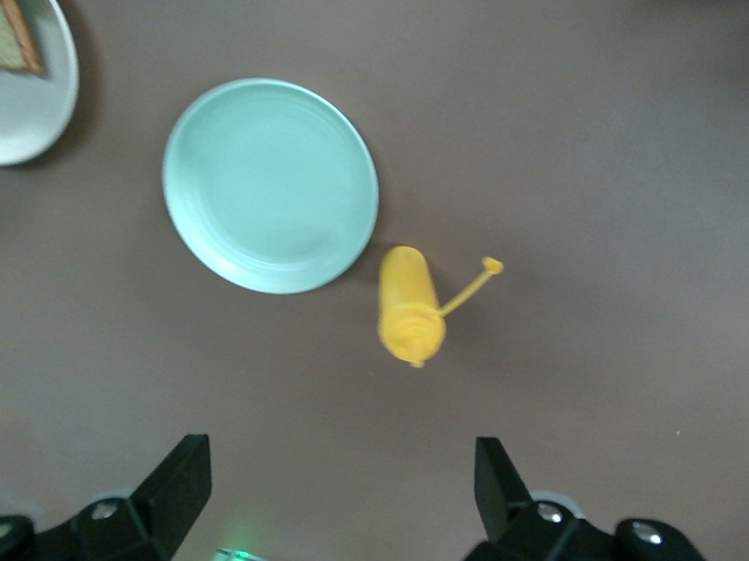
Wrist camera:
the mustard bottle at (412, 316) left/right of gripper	right
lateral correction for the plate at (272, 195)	left
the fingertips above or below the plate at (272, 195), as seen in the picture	below
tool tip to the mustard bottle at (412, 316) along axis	17.5 centimeters
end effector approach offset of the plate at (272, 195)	29.3 centimeters
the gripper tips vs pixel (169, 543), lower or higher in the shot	higher
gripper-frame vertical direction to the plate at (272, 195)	up
